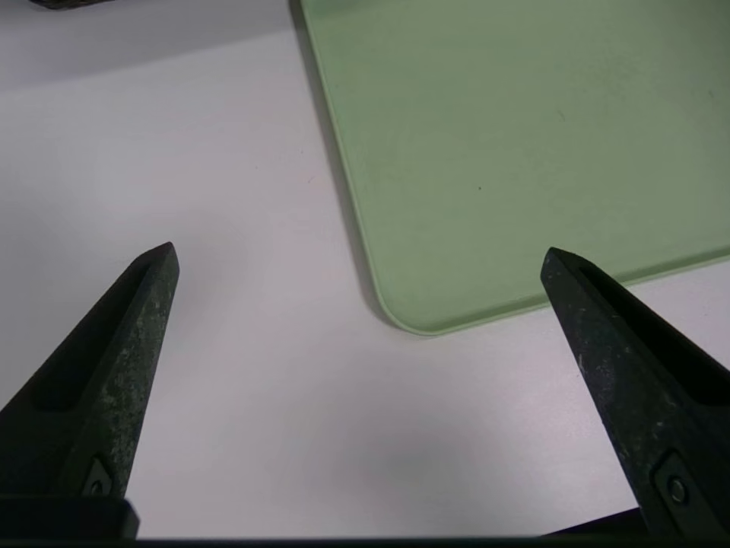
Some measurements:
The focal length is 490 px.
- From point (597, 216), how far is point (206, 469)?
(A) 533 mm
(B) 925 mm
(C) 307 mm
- C
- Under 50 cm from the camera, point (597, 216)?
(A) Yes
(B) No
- A
